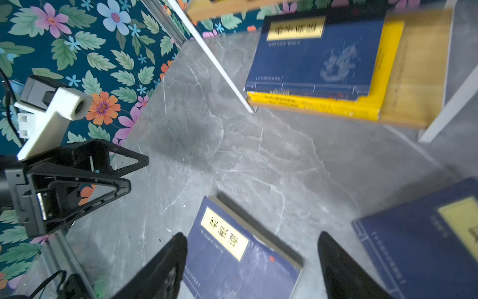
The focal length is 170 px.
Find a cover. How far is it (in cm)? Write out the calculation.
Pixel: (316, 53)
Edge pixels: (257, 45), (376, 55)
Span in pixels = sqrt((376 - 257)^2 + (55 - 45)^2) = 119 px
Physical span: about 18.1 cm
Distance from the camera = focal length * physical span / span in pixels = 170 * 18.1 / 119 = 25.9 cm
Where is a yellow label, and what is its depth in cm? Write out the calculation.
Pixel: (234, 242)
Edge pixels: (204, 213), (244, 250)
Span in pixels = sqrt((244 - 204)^2 + (250 - 213)^2) = 54 px
Physical span: about 9.0 cm
Distance from the camera = focal length * physical span / span in pixels = 170 * 9.0 / 54 = 28.3 cm
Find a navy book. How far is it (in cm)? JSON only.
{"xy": [419, 239], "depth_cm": 18.8}
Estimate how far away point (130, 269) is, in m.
0.34
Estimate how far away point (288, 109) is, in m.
0.30
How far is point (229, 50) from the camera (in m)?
0.52
